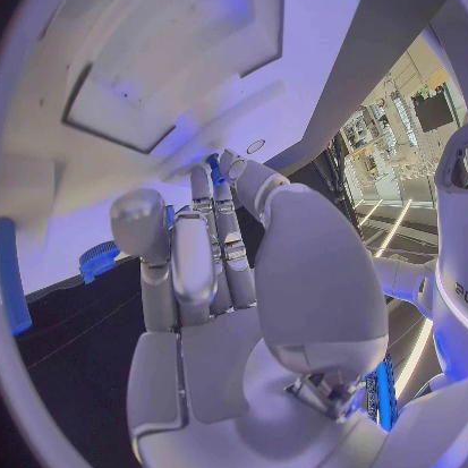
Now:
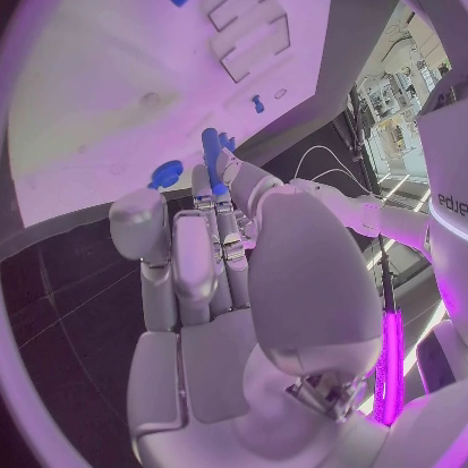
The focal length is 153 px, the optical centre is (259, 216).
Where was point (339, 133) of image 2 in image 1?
[320, 173]
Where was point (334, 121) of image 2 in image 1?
[315, 161]
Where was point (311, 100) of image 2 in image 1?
[295, 146]
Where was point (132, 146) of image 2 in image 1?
[33, 252]
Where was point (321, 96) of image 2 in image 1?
[307, 141]
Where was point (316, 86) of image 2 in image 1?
[305, 131]
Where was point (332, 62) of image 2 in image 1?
[331, 101]
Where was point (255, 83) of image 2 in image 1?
[211, 137]
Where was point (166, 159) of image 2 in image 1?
[94, 244]
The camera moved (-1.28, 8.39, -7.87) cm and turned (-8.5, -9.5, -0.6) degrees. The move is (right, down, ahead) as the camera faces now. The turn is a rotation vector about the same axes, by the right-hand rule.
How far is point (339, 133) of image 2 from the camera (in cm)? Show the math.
Match in image 1: (320, 173)
Lens distortion: too large to triangulate
Depth by eye ≈ 66.8 cm
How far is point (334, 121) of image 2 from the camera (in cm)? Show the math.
Match in image 1: (315, 161)
Lens distortion: too large to triangulate
Depth by eye ≈ 66.3 cm
